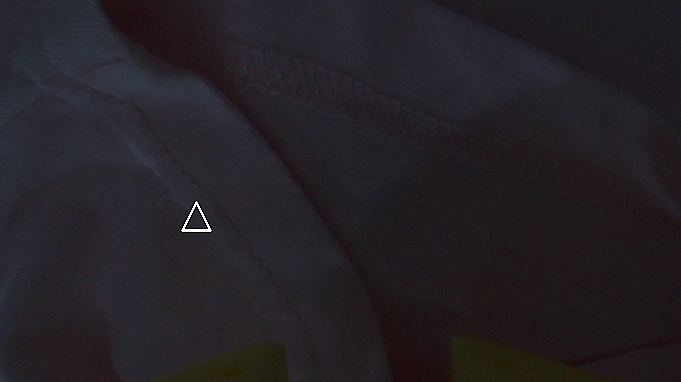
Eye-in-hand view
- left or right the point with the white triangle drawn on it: left
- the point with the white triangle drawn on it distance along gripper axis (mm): 24
